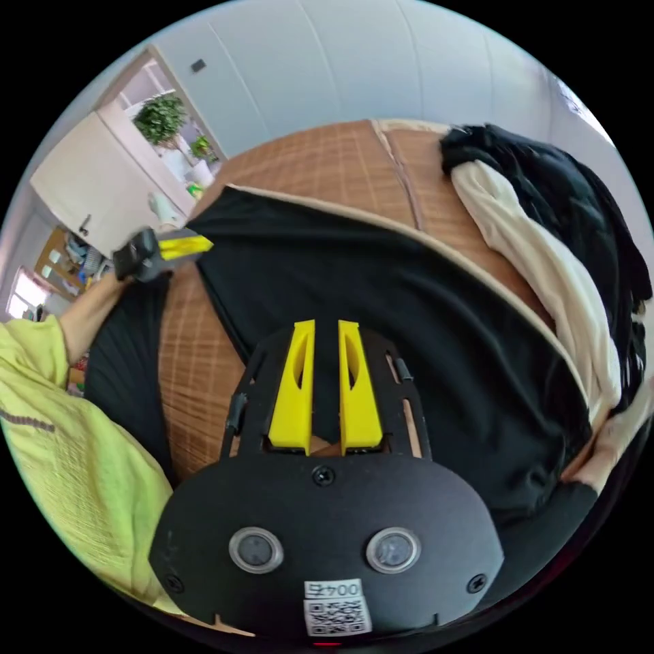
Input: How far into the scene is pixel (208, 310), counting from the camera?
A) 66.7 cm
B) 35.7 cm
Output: B
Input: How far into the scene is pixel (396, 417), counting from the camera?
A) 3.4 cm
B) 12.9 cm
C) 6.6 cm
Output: C
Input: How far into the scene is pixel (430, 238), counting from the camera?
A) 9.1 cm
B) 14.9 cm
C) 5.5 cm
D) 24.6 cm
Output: D
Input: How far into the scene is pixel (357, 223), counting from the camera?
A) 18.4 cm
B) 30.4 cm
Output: B
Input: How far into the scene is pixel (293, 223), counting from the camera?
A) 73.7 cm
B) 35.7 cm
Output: B
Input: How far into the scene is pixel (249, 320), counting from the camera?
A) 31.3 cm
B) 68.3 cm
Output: A
